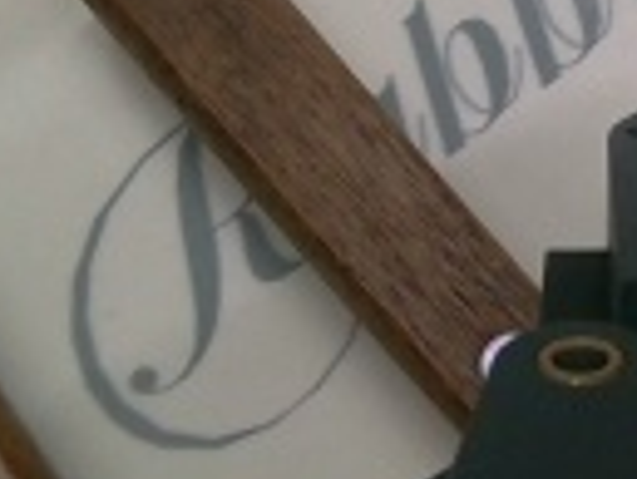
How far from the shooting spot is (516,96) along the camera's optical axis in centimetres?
11.8

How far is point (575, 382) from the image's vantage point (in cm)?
6.8

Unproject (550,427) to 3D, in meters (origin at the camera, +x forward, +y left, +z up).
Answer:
(0.064, -0.014, -0.011)

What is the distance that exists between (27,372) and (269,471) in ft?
0.084

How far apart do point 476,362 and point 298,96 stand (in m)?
0.032

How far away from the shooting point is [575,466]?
2.40 inches

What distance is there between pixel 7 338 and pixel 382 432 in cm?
3.8

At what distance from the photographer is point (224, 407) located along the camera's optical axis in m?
0.112

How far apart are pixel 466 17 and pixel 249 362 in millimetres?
45

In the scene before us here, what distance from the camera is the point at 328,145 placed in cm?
10.8

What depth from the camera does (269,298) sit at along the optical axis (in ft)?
0.377

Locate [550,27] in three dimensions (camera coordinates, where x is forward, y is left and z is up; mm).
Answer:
(120, -26, 24)

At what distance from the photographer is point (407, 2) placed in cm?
12.2

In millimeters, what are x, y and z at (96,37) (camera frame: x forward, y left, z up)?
(126, 23, 22)

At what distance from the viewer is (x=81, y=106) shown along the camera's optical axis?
0.124m

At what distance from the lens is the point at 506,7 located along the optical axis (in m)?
0.121
